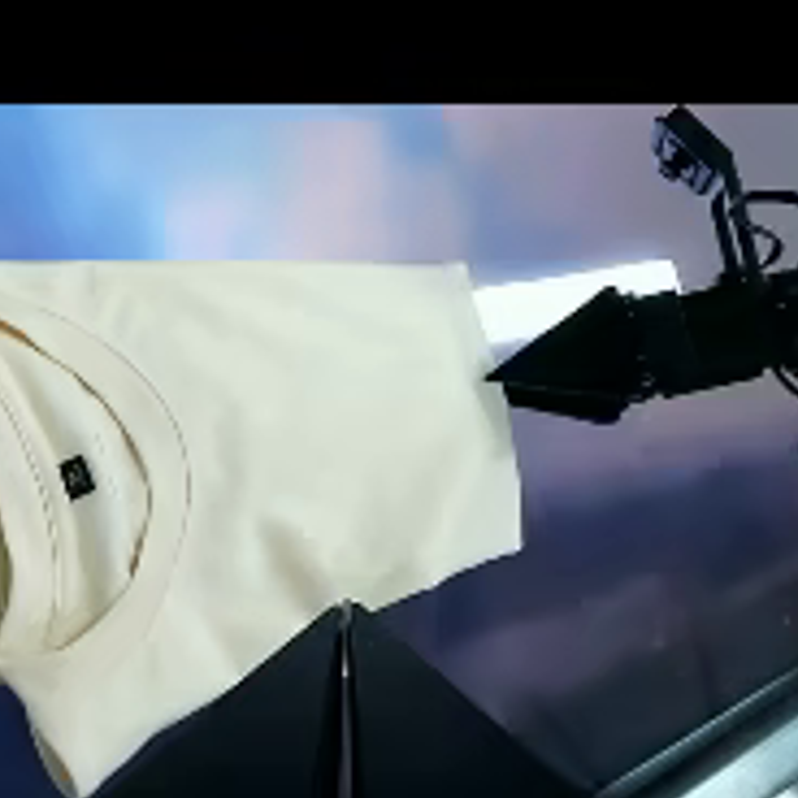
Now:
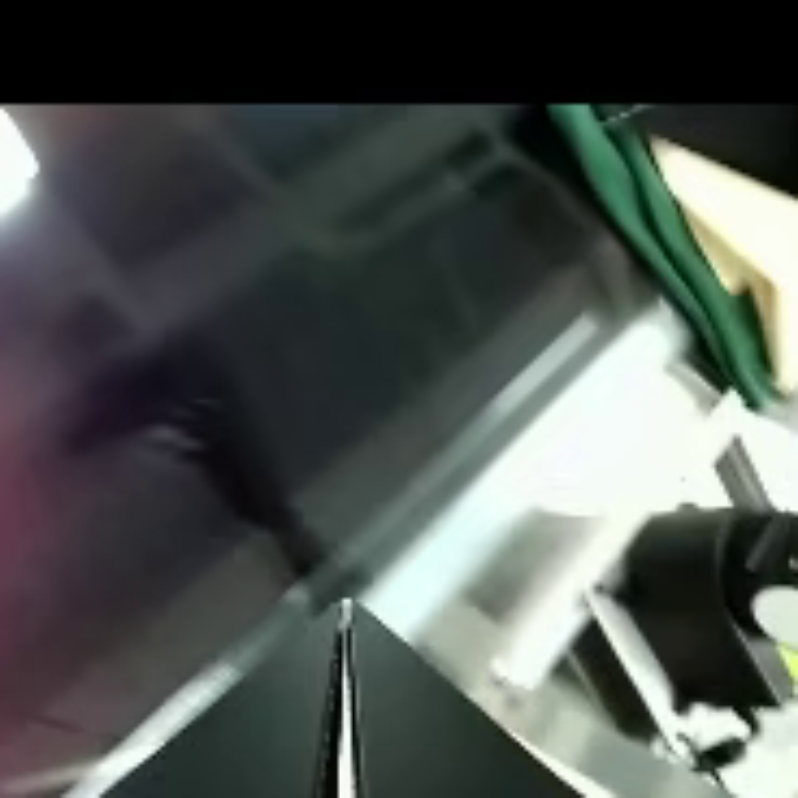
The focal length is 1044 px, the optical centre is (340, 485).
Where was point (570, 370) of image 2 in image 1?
[782, 713]
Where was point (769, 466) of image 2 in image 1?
out of view
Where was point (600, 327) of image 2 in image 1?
out of view
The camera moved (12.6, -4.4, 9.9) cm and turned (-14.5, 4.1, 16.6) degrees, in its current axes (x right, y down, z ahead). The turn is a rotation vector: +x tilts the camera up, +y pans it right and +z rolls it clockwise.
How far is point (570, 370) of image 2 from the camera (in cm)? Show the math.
Match in image 1: (782, 713)
Lens distortion: small
Corrected for the turn = (782, 713) rotated by (14.5, -4.1, -16.6) degrees = (701, 326)
Parallax in x = 701 - 570 = 131 px
Pixels from centre = 701 - 340 = 361 px
Depth = (focal length · move right - pixels from centre · move ahead) / parallax = (1044 · 12.6 - 361 · 9.9) / 131 = (13154.4 - 3573.9) / 131 = 9580.5 / 131 = 73.1 cm
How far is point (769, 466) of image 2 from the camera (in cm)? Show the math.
Match in image 1: out of view, so can't triangulate
Estimated depth ≈ 83.1 cm
